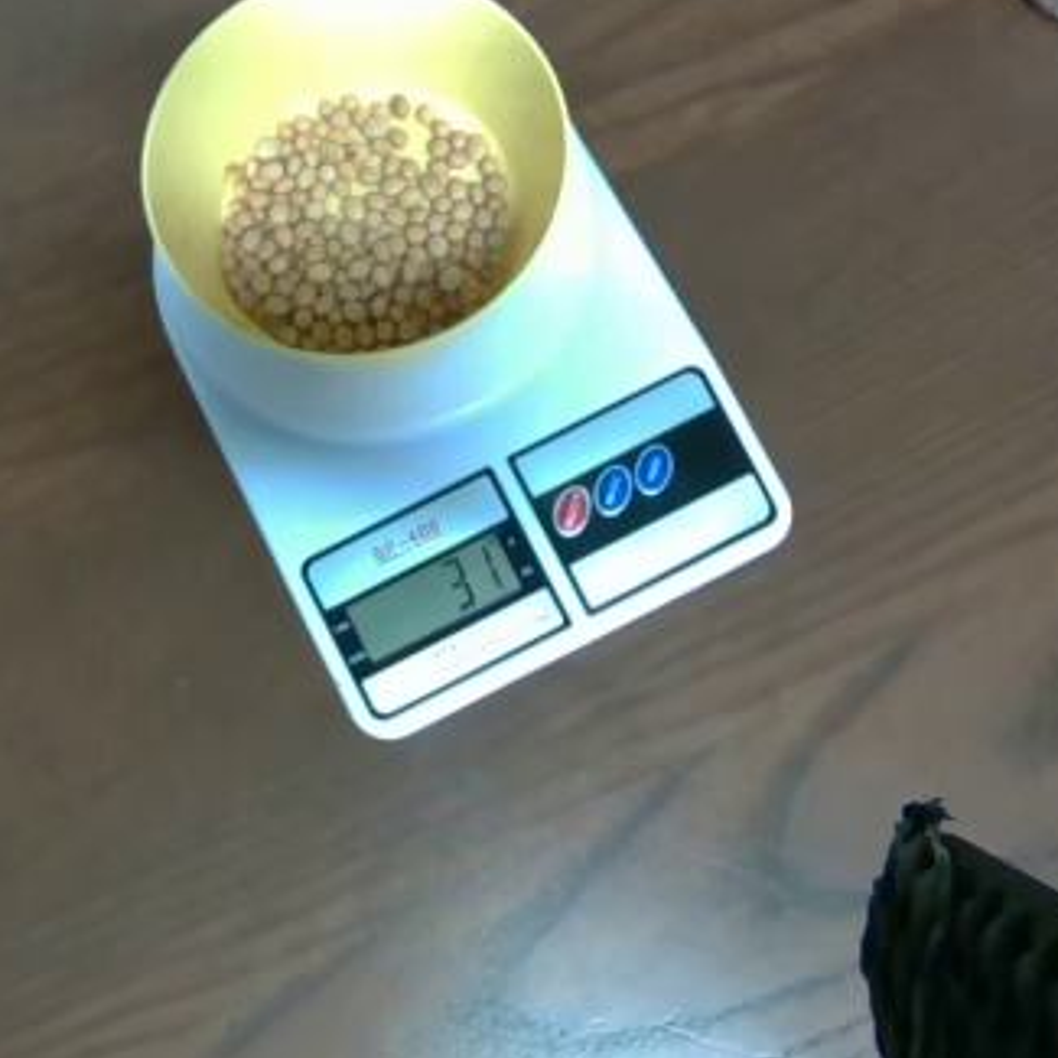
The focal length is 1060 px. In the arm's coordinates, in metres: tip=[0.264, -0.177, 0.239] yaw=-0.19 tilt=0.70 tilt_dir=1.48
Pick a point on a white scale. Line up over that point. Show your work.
White scale: at (483, 538)
Where the gripper would land: (443, 807)
Gap right in the picture ≈ 0.013 m
Gap up in the picture ≈ 0.081 m
Picture right, in the arm's axes = (cos(yaw), sin(yaw)) = (cos(-0.19), sin(-0.19)) = (0.982, -0.189)
Picture up, in the arm's axes = (-sin(yaw), cos(yaw)) = (0.189, 0.982)
Move = gap right × picture right + gap up × picture up = 0.013 × (0.982, -0.189) + 0.081 × (0.189, 0.982) = (0.028, 0.077) m
Target = tip + move = (0.264, -0.177) + (0.028, 0.077) = (0.292, -0.100) m
Distance to move = √(0.028² + 0.077²) = 0.082 m
Lined up before the move (within 0.02 m)? 0.082 ≥ 0.02, so no
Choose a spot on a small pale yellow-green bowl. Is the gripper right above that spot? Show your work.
Small pale yellow-green bowl: at (366, 30)
Where the gripper would land: (443, 807)
Gap right in the picture ≈ -0.021 m
Gap up in the picture ≈ 0.223 m
Picture right, in the arm's axes = (cos(yaw), sin(yaw)) = (cos(-0.19), sin(-0.19)) = (0.982, -0.189)
Picture up, in the arm's axes = (-sin(yaw), cos(yaw)) = (0.189, 0.982)
Move = gap right × picture right + gap up × picture up = -0.021 × (0.982, -0.189) + 0.223 × (0.189, 0.982) = (0.022, 0.223) m
Target = tip + move = (0.264, -0.177) + (0.022, 0.223) = (0.286, 0.046) m
Distance to move = √(0.022² + 0.223²) = 0.224 m
Lined up (within 0.02 m)? 0.224 ≥ 0.02, so no
